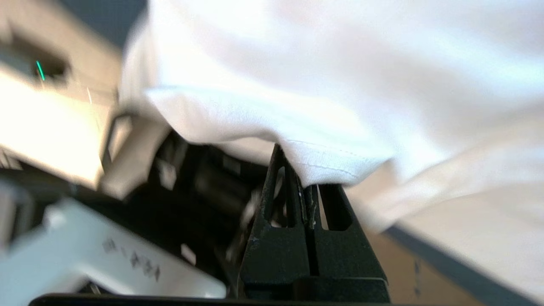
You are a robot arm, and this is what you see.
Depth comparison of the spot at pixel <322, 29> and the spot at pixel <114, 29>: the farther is the spot at pixel <114, 29>.
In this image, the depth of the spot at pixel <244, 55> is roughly 14.8 centimetres.
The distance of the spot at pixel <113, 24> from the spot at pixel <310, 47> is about 15.2 centimetres.
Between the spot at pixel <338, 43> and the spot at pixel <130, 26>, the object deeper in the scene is the spot at pixel <130, 26>.
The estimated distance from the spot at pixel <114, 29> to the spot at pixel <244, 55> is 12.2 centimetres.
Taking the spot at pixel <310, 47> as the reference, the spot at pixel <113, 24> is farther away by 5.6 centimetres.
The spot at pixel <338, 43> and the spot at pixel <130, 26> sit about 14.7 centimetres from each other.
